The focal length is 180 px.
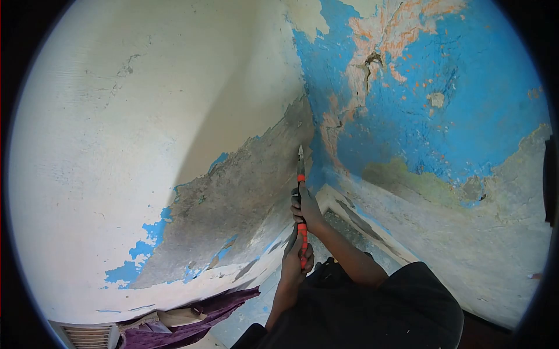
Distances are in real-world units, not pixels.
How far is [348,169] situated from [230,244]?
1.512ft

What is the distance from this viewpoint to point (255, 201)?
495 millimetres

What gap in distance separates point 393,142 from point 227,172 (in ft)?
1.05

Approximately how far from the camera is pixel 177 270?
37.5 cm

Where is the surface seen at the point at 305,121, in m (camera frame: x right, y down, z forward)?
(0.054, -0.151, 0.435)

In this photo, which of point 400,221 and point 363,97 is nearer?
point 363,97

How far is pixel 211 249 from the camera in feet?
1.51

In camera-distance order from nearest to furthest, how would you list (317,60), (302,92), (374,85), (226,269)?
1. (374,85)
2. (317,60)
3. (302,92)
4. (226,269)

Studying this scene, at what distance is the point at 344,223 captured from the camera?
1830 millimetres

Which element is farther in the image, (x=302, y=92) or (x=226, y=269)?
(x=226, y=269)

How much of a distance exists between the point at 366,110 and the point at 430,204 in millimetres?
284

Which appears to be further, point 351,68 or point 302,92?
point 302,92

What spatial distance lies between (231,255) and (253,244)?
0.12m

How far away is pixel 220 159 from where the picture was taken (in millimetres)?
295

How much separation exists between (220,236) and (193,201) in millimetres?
198

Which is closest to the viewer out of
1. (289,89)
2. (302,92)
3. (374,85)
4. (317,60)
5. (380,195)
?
(374,85)

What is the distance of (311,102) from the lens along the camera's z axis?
387 millimetres

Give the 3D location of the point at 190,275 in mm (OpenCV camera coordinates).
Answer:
(-289, 291, 442)

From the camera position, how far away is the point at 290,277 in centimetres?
37.0

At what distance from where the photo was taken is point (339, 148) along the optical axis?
1.632 ft

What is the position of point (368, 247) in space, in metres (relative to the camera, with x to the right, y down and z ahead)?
(0.914, 0.708, 1.678)

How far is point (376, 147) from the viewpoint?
347 mm

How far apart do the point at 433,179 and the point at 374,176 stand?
0.22 meters
